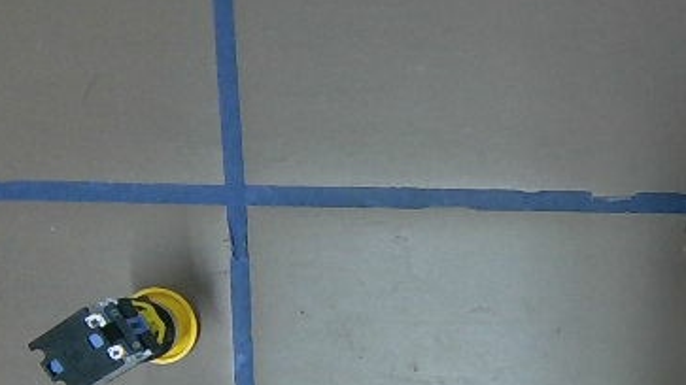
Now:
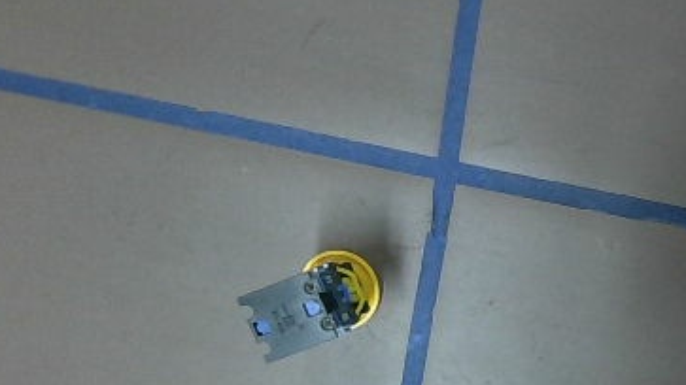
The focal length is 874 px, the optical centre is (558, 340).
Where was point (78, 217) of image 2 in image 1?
out of view
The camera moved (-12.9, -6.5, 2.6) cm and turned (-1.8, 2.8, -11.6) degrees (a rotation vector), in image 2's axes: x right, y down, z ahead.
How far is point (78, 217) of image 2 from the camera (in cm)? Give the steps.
Match in image 1: out of view, so can't triangulate
Estimated depth ≈ 40.3 cm
